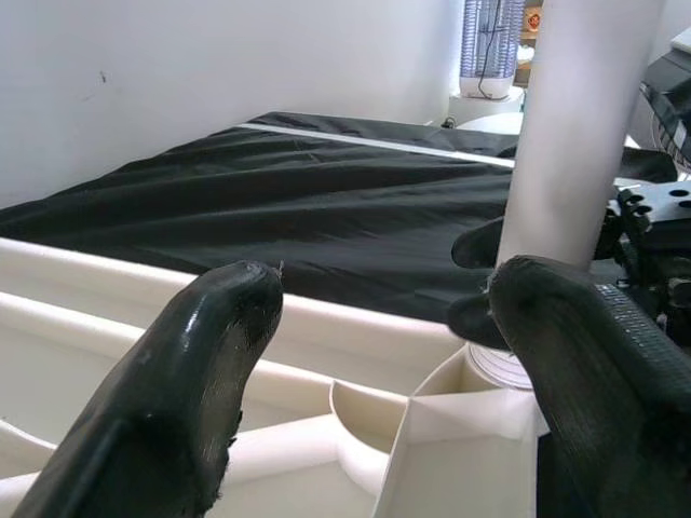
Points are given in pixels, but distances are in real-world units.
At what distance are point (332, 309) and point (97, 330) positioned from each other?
0.133 meters

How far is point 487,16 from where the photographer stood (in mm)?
1071

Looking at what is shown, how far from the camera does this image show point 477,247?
0.218m

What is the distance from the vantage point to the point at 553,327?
0.076 m

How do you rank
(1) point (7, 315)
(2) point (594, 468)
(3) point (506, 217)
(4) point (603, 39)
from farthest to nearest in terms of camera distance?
(1) point (7, 315), (3) point (506, 217), (4) point (603, 39), (2) point (594, 468)

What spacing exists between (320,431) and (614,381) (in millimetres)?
137

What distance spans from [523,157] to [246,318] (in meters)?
0.125

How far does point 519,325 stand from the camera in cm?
8.7

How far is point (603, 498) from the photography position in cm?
6.5

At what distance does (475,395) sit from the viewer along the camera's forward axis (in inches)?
6.99

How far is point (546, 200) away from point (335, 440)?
0.123m

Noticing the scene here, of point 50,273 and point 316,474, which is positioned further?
point 50,273

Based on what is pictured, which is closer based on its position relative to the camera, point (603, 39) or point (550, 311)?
point (550, 311)

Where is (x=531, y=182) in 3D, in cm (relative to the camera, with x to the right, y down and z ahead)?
(6.6, -2.7, 15.8)

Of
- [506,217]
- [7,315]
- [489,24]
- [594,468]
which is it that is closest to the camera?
[594,468]

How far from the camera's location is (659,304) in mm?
157

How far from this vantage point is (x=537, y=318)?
0.081 m

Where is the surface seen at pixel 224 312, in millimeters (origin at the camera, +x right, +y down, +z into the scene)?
(-21, 9, 72)

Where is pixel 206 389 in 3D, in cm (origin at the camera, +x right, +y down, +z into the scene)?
(-2.0, 1.9, 6.2)

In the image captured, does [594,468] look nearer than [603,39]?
Yes

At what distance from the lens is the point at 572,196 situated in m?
0.153

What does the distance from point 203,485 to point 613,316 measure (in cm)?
6.6
